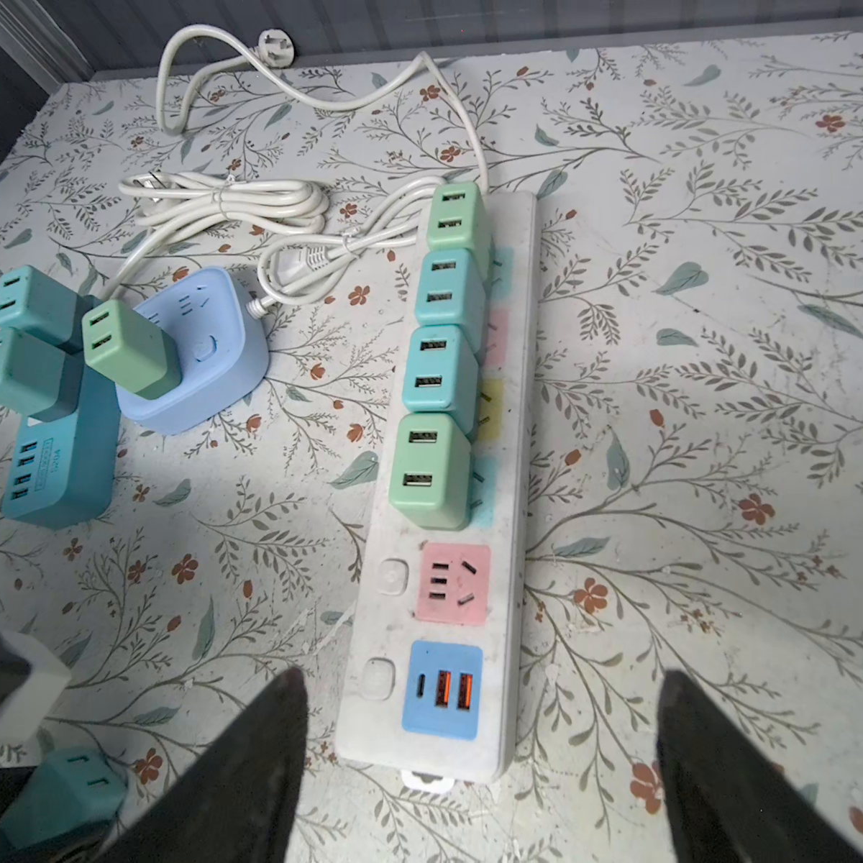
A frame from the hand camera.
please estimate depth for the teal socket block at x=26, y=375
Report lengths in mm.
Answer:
Estimated at 300 mm.
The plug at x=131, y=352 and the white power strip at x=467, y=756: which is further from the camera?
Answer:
That's the plug.
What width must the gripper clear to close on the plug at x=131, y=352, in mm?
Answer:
It measures about 41 mm.
